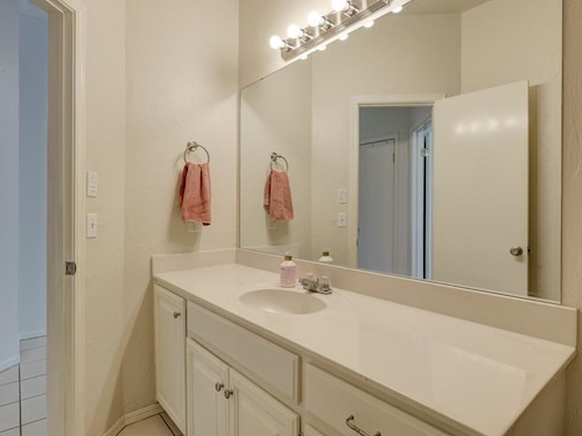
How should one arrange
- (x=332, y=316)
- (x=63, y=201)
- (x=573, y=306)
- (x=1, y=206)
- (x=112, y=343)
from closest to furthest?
(x=573, y=306), (x=332, y=316), (x=63, y=201), (x=112, y=343), (x=1, y=206)

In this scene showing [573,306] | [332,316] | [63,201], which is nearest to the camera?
[573,306]

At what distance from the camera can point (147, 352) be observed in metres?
1.84

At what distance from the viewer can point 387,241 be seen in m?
1.38

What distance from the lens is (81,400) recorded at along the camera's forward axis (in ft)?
4.98

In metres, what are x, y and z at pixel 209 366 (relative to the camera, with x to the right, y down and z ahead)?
(-0.32, 0.59, 1.34)

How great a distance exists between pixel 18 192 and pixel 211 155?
1.62 m

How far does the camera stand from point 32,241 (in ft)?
9.42

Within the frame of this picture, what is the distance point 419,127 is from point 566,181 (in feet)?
1.72

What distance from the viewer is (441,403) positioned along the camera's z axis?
640mm

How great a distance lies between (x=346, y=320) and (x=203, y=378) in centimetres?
68

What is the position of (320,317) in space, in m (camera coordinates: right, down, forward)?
(0.10, 0.34, 1.14)

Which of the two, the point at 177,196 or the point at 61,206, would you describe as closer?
the point at 61,206

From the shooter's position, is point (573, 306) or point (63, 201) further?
point (63, 201)

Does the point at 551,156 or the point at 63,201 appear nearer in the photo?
the point at 551,156

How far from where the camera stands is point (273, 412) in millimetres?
1026

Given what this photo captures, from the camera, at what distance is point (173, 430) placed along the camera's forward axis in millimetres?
1750

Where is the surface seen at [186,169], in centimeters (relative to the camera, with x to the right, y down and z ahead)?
(-60, -28, 189)

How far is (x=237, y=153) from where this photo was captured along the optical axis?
216 cm

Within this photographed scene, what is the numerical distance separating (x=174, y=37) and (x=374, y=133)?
129 cm

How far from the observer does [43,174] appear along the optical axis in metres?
2.92

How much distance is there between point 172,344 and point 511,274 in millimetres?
1476

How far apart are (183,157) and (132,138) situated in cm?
29
